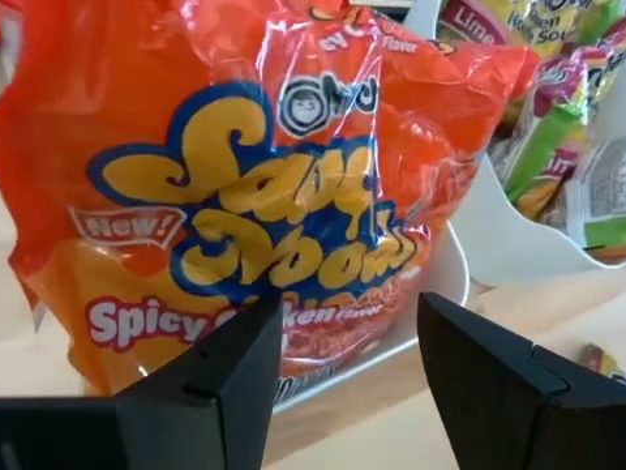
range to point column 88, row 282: 0.093m
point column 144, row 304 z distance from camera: 0.097m
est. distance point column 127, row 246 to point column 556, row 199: 0.214m
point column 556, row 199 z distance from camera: 0.223m
